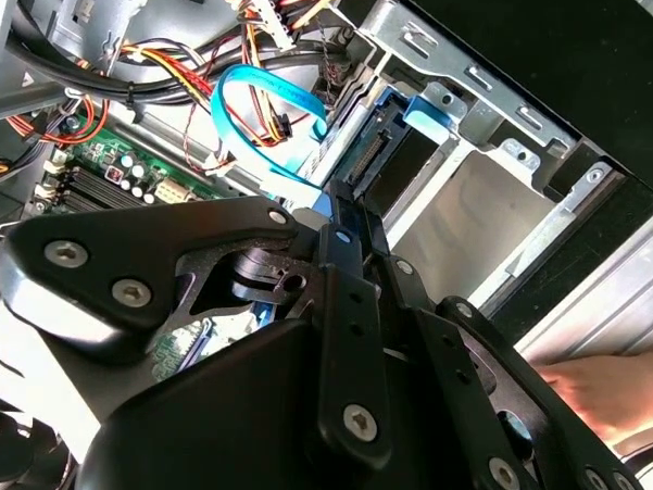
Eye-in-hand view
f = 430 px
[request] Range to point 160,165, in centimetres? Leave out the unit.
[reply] 30.3
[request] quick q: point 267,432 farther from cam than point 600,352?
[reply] no
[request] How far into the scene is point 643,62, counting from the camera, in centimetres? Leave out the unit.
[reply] 12.9
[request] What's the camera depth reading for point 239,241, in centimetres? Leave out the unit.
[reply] 10.0
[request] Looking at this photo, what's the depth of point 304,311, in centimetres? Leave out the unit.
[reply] 9.8
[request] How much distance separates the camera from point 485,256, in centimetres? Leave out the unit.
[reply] 21.2
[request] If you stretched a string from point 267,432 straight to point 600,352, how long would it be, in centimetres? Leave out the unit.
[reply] 43.0
